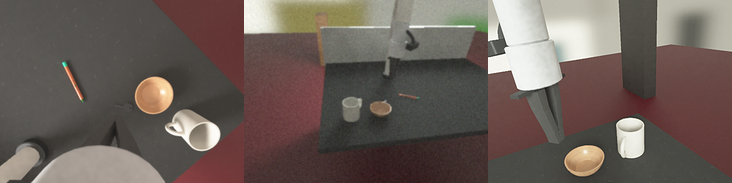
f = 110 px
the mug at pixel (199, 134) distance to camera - 30.1 centimeters
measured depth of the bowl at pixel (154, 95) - 31.1 centimeters
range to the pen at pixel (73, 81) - 30.1 centimeters
